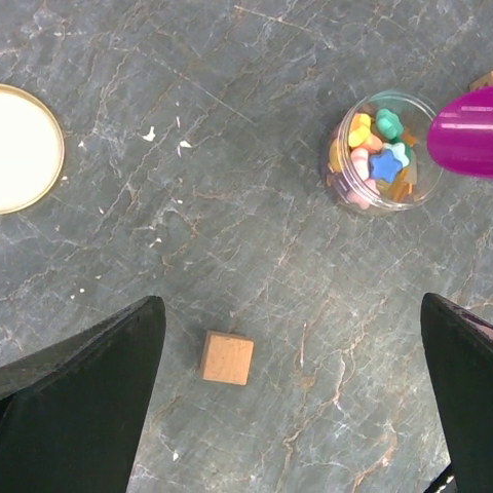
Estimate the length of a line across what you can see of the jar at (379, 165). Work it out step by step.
Real span ≈ 8.3 cm
Opposite edges: (372, 96), (385, 213)
Span in the image = √((385 − 372)² + (213 − 96)²) = 118 px
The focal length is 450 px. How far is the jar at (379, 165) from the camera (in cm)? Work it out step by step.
Distance from the camera = focal length × real span ÷ span in the image = 450 × 8.3 ÷ 118 = 31.7 cm
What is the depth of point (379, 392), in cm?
35.2
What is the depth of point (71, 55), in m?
0.31
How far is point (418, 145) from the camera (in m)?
0.35
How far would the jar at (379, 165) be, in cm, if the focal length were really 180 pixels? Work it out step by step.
Distance from the camera = focal length × real span ÷ span in the image = 180 × 8.3 ÷ 118 = 12.7 cm
